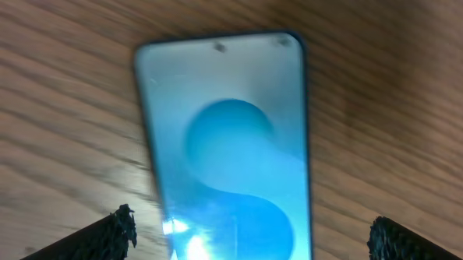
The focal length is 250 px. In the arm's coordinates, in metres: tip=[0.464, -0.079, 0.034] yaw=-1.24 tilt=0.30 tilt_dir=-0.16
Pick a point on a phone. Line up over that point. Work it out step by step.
Phone: at (222, 84)
Spot straight below the gripper: (239, 194)
Error right in the image ≈ -0.008 m
Error up in the image ≈ 0.054 m
Image right, in the arm's axes = (cos(yaw), sin(yaw)) = (cos(-1.24), sin(-1.24)) = (0.325, -0.946)
Image up, in the arm's axes = (-sin(yaw), cos(yaw)) = (0.946, 0.325)
Move = error right * image right + error up * image up = -0.008 * (0.325, -0.946) + 0.054 * (0.946, 0.325) = (0.048, 0.025) m
New position = tip + move = (0.464, -0.079) + (0.048, 0.025) = (0.512, -0.054) m
Length of the move = sqrt(0.048^2 + 0.025^2) = 0.054 m
Lined up already (within 0.02 m)? 0.054 >= 0.02, so no
